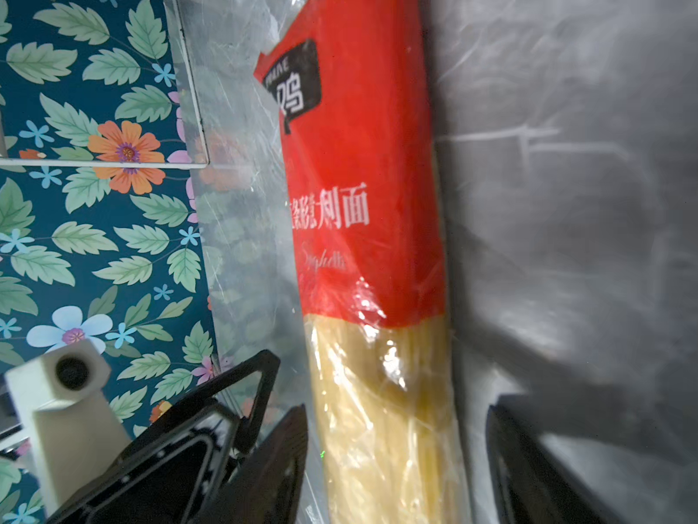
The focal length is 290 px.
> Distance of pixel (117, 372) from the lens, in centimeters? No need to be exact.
approximately 58 cm
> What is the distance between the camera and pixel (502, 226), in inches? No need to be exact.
approximately 3 in
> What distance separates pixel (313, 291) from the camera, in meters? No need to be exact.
approximately 0.11 m
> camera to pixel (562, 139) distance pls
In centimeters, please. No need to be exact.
approximately 6 cm
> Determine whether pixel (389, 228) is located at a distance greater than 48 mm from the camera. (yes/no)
yes
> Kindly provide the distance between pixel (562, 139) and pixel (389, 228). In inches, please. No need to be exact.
approximately 2 in
